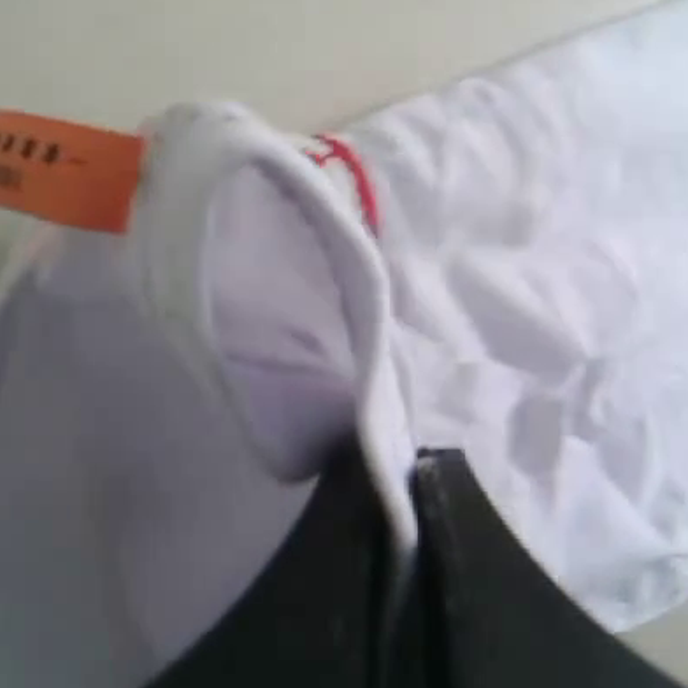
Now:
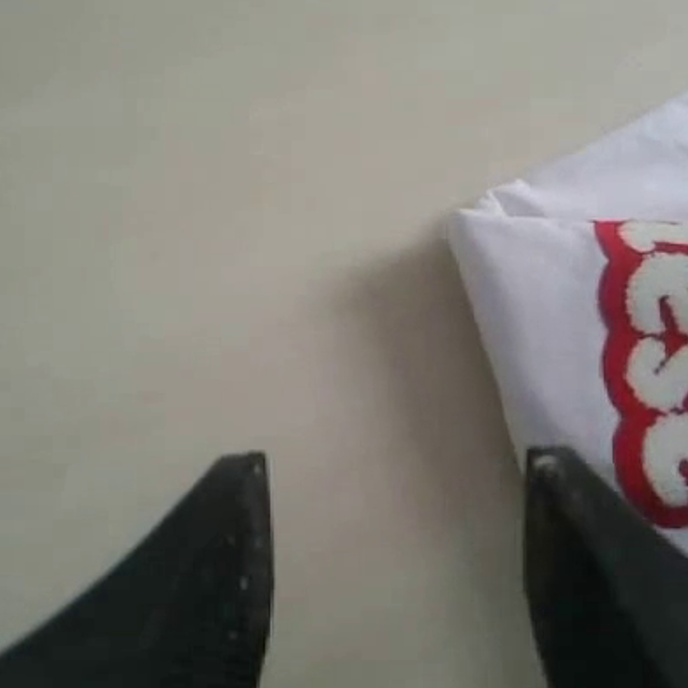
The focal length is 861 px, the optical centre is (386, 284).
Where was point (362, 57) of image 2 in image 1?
out of view
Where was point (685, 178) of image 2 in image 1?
out of view
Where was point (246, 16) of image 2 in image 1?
out of view
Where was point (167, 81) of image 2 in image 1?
out of view
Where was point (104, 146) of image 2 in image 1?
out of view
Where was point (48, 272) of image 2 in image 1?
out of view
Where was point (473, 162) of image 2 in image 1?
out of view
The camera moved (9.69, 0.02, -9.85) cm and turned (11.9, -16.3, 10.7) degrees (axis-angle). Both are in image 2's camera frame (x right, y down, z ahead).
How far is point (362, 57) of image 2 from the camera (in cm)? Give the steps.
Same point in image 1: out of view, so can't triangulate
Depth ≈ 46.0 cm
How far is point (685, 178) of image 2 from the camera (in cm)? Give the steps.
Same point in image 1: out of view, so can't triangulate
Depth ≈ 45.5 cm
